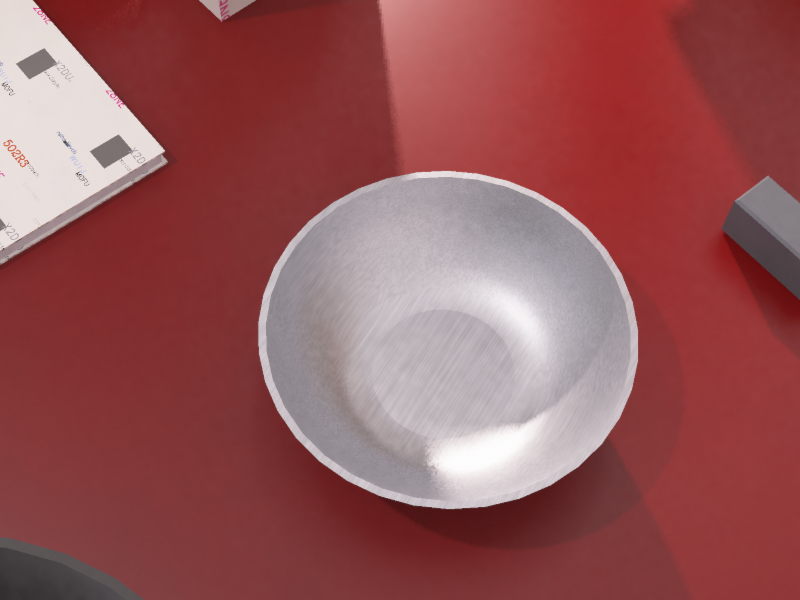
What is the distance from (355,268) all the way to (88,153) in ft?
0.464

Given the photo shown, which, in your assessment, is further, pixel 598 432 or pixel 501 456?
pixel 501 456

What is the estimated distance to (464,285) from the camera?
525 millimetres

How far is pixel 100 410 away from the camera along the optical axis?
500 mm

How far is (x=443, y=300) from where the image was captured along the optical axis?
0.523 m

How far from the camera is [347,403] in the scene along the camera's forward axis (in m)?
0.495

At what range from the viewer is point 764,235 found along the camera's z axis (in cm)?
52.4

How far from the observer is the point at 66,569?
0.356 m

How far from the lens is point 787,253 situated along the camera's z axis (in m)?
0.518

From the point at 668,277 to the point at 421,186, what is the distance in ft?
0.397

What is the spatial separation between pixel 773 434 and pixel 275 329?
0.695 feet

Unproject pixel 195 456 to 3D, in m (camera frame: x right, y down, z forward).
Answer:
(-0.084, 0.064, 0.491)

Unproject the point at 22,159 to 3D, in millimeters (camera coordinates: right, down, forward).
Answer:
(-174, -65, 550)

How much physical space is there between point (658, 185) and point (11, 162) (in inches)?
11.82

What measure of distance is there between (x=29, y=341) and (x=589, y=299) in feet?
0.788

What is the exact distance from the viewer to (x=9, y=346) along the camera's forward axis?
51.4 centimetres

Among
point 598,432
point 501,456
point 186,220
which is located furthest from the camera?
point 186,220

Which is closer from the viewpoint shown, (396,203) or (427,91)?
(396,203)

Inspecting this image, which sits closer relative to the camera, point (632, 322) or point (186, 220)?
point (632, 322)

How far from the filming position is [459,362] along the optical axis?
50.9 centimetres

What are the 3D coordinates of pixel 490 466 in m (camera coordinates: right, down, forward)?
(0.036, 0.067, 0.479)

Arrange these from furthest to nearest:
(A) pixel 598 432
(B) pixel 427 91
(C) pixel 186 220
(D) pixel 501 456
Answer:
(B) pixel 427 91, (C) pixel 186 220, (D) pixel 501 456, (A) pixel 598 432

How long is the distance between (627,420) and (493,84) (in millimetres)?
186
